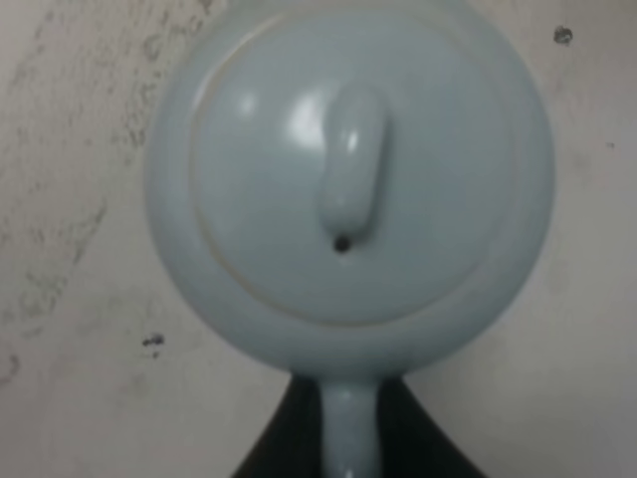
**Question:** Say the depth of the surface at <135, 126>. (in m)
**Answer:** 0.270 m

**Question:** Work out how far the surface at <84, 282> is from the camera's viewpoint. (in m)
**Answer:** 0.265 m

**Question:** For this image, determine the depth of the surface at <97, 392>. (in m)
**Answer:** 0.267 m

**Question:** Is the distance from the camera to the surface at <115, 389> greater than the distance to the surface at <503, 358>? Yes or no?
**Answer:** No

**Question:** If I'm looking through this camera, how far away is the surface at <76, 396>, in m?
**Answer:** 0.265 m

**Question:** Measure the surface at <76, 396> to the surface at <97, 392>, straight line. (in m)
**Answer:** 0.009 m

